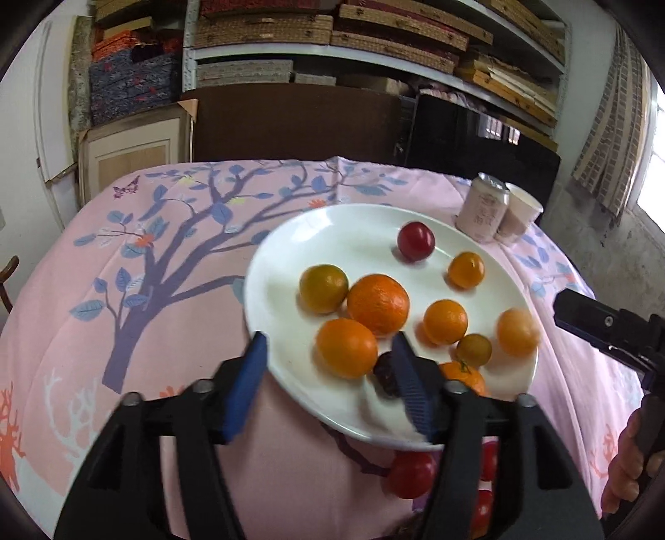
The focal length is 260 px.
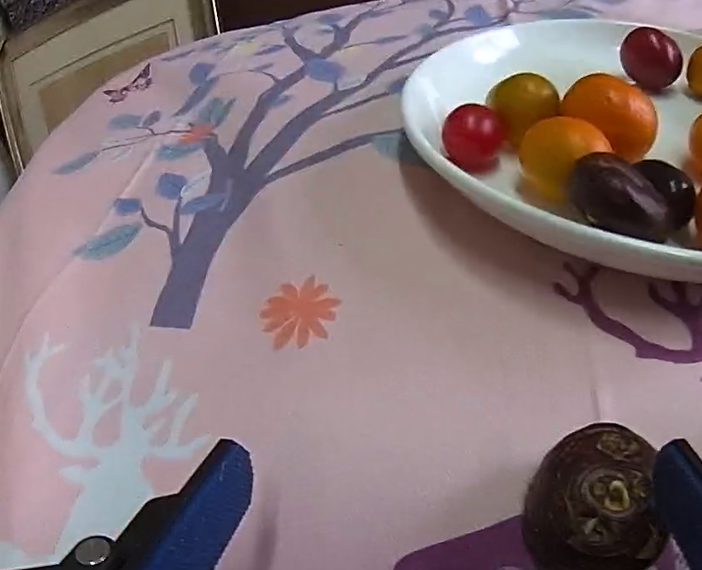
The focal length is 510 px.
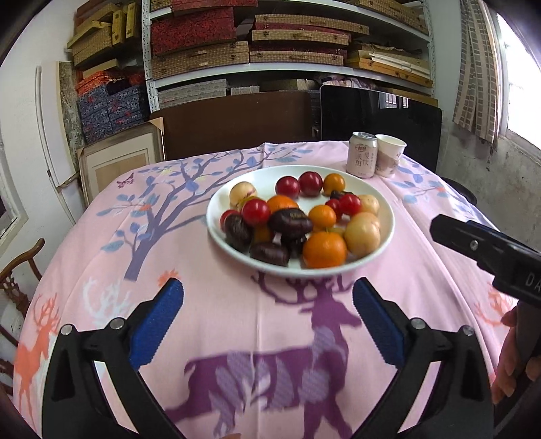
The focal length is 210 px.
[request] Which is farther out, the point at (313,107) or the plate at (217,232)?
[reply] Seen from the camera, of the point at (313,107) and the plate at (217,232) the further one is the point at (313,107).
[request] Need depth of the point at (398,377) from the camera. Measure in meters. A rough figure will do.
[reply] The distance between the lens and the point at (398,377) is 0.04 metres.
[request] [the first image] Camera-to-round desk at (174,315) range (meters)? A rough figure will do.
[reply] From where the picture was taken, the round desk at (174,315) is about 0.18 metres away.
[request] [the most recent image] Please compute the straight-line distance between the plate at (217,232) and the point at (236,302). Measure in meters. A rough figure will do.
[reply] Measured in 3D, the distance from the plate at (217,232) to the point at (236,302) is 0.08 metres.
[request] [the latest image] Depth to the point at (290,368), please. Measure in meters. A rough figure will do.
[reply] The distance between the camera and the point at (290,368) comes out to 0.14 metres.
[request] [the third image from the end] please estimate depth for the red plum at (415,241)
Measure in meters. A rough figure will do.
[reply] The camera is separated from the red plum at (415,241) by 0.24 metres.
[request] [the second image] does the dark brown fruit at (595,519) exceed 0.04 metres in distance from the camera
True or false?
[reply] true
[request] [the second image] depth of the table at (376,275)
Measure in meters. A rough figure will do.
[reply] Along the camera's viewing axis, the table at (376,275) is 0.20 metres out.
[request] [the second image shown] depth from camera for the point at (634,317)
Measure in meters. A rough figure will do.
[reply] The point at (634,317) sits 0.16 metres from the camera.
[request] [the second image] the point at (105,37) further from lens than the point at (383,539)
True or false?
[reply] true
